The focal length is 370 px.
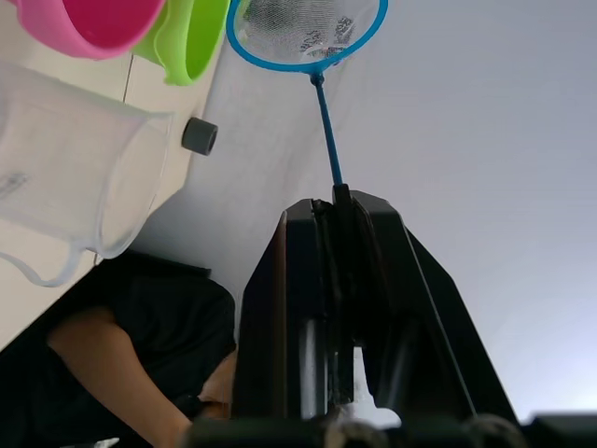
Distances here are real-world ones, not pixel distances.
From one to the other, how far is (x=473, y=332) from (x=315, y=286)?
28 mm

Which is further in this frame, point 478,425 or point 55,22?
point 55,22

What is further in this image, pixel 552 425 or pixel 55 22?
pixel 55 22

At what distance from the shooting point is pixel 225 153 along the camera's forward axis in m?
0.826

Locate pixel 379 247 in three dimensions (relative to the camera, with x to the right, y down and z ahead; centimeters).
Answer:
(1.5, 0.5, 6.6)

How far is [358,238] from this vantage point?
0.074 m

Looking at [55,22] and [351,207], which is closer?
[351,207]

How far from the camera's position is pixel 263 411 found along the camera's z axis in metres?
0.061

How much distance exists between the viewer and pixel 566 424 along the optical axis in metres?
0.052

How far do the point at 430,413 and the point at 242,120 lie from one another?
0.776 metres

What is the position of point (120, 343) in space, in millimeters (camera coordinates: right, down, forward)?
(-322, 222, 657)

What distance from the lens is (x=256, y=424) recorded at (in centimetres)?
5.3

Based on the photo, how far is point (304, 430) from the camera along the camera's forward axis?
5.1cm

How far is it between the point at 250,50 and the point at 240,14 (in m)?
0.021

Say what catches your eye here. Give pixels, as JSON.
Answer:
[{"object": "cup", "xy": [198, 37]}]

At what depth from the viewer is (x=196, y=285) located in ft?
2.782

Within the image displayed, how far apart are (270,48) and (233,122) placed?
0.645 meters

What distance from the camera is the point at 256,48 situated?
0.566 ft
